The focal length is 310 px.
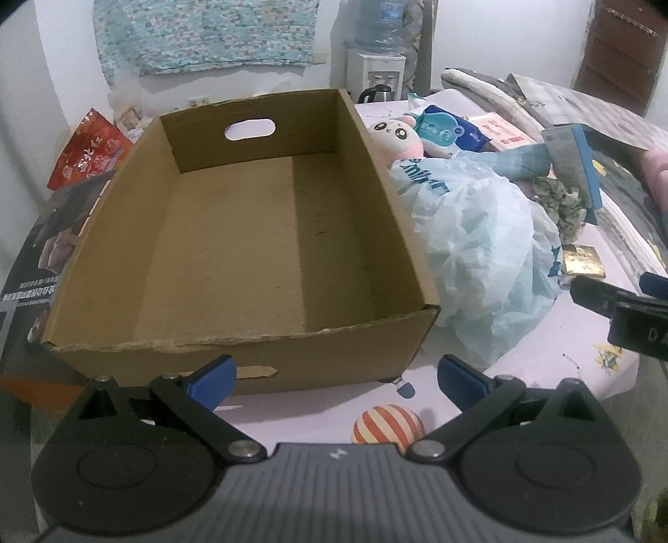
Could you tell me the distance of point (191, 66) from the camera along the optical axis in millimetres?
1252

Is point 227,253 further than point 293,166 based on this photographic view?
No

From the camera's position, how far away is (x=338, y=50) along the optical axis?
1.446m

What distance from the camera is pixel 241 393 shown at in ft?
0.846

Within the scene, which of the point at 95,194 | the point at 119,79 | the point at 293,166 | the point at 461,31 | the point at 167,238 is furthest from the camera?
the point at 461,31

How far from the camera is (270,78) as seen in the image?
4.870 feet

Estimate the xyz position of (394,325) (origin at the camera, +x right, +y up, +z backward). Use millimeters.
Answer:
(34, -24, -183)

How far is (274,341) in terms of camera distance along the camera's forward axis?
6.85 inches

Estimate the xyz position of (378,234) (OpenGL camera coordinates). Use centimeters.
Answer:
(3.7, 4.5, -27.9)

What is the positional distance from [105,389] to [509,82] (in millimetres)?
1067

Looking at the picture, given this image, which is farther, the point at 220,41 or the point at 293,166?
the point at 220,41

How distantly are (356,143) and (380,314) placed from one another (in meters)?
0.189

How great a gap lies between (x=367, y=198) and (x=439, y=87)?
76.92 inches

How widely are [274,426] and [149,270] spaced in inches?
9.76

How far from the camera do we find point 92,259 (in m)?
0.231

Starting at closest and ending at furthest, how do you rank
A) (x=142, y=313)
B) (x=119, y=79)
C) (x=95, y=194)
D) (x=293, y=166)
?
(x=142, y=313) → (x=293, y=166) → (x=95, y=194) → (x=119, y=79)

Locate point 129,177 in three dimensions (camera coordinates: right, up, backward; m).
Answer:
(-0.253, 0.131, -0.301)

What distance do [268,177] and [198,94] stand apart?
59.95 inches

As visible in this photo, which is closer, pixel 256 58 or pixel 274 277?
pixel 274 277

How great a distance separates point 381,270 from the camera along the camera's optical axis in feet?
0.903

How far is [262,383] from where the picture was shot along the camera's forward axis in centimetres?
23.9

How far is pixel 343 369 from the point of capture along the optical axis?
232 millimetres

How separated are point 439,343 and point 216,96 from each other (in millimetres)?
1829
